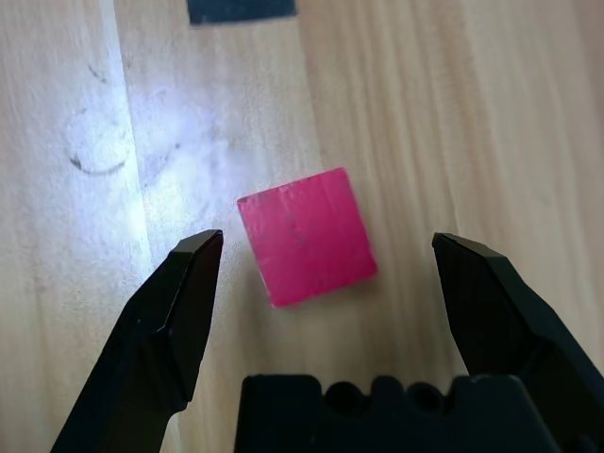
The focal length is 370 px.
How much distance separates the camera from the spot at pixel 58,392?
Answer:
The camera is 0.148 m from the spot at pixel 58,392.
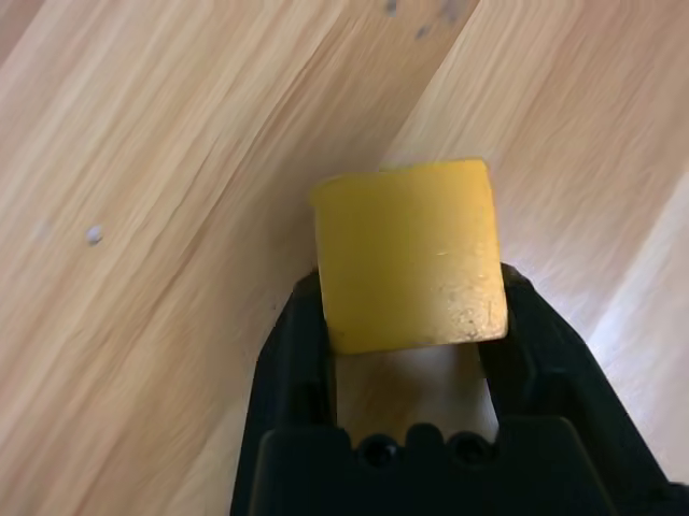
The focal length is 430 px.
How much distance separates the camera from the spot at pixel 482,283?
Answer:
The camera is 0.090 m from the spot at pixel 482,283.
